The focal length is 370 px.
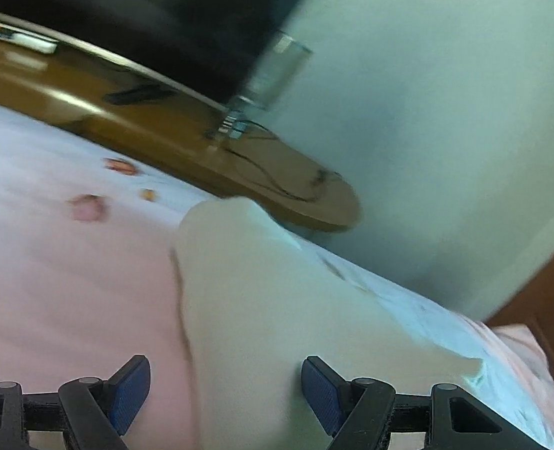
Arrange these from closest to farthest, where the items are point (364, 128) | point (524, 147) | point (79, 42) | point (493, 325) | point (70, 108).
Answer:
point (70, 108), point (79, 42), point (364, 128), point (524, 147), point (493, 325)

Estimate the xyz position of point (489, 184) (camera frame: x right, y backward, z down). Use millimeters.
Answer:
(888, -1372, -191)

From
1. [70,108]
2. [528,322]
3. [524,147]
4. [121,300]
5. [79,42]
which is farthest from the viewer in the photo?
[528,322]

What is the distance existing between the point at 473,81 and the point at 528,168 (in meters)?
0.54

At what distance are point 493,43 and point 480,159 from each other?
0.46 meters

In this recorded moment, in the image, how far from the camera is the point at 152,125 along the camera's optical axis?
25.94 inches

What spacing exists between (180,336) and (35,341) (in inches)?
3.62

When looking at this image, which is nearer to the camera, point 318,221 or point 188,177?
point 188,177

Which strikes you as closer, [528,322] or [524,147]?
[524,147]

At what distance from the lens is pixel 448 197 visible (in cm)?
137.0

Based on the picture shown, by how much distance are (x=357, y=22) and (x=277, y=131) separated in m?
0.42

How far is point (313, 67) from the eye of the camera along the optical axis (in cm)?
101.3

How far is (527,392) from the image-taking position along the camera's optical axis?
638 mm

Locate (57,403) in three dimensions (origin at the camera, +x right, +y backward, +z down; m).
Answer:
(-0.056, -0.076, 0.045)

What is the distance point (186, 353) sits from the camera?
8.31 inches

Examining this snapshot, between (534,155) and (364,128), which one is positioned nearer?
(364,128)

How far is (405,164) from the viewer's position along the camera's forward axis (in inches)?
49.40

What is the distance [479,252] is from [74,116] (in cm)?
168.2

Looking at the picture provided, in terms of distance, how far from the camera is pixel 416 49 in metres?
1.02

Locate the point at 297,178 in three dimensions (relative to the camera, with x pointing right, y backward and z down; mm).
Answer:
(53, -932, -117)

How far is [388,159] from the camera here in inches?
48.43

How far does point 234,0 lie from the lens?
0.64m

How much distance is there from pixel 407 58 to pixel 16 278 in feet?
3.84
